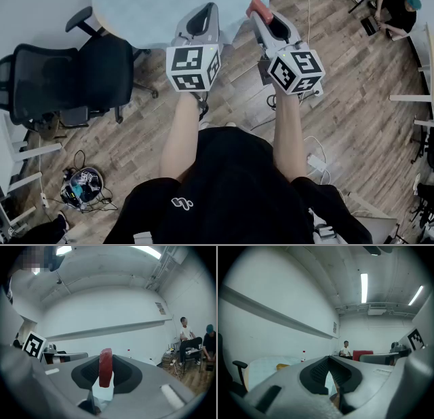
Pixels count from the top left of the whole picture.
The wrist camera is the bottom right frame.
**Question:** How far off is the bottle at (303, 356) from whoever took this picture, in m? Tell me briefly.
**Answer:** Depth: 0.65 m.

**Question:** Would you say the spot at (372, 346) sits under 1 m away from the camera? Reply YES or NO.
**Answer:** NO

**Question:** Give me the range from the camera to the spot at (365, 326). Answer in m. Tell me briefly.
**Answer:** It's roughly 2.44 m from the lens.

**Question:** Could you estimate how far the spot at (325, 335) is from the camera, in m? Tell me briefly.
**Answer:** Around 2.10 m.

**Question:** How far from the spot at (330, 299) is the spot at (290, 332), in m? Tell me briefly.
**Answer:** Close to 2.13 m.

